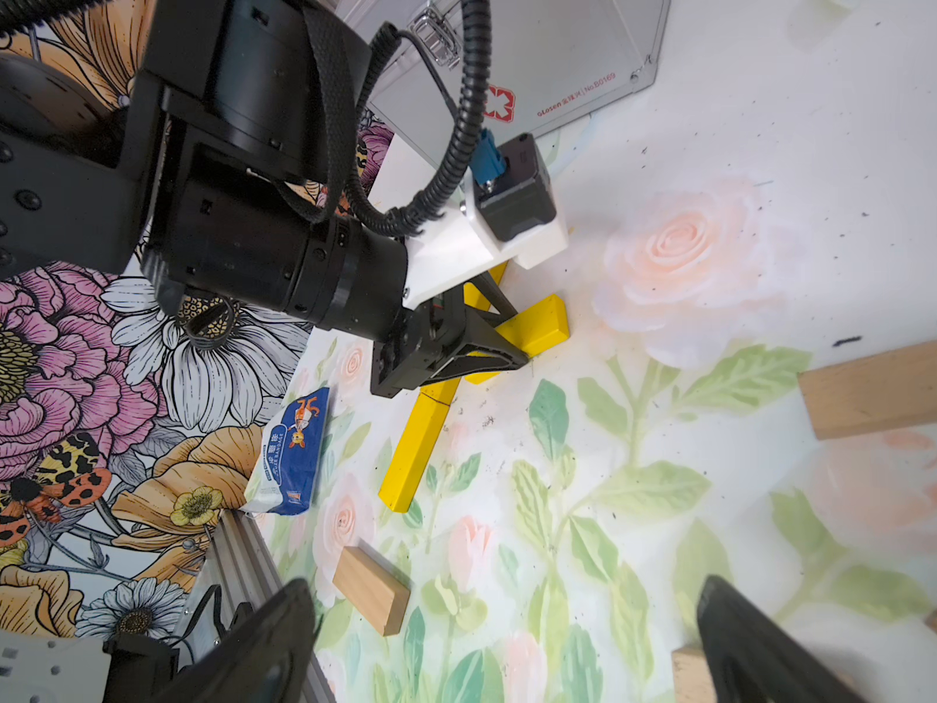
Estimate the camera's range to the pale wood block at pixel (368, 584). 0.313 m
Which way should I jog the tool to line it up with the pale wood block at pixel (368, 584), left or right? left
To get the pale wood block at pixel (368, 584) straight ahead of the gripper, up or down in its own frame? down
